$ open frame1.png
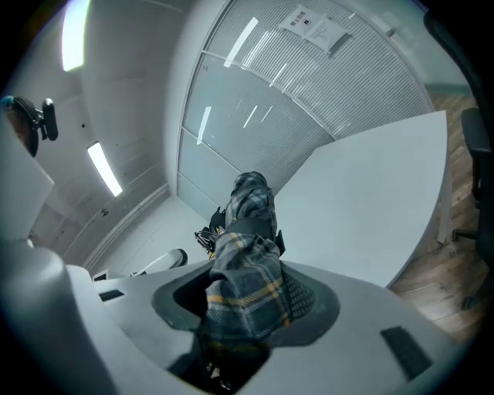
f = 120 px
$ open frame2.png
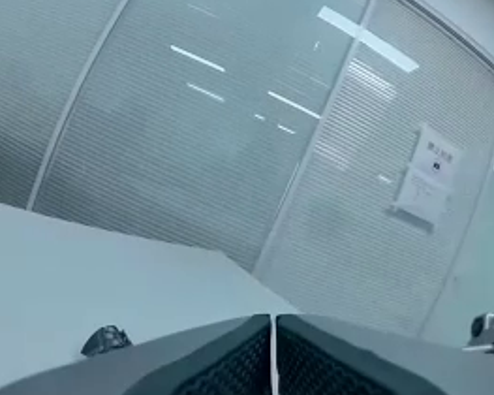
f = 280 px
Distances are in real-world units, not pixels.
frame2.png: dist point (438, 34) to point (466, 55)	23 centimetres
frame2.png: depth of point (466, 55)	126 centimetres
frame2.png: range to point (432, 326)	143 centimetres
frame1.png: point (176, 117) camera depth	136 centimetres
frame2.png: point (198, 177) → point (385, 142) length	90 centimetres
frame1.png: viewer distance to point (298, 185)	76 centimetres
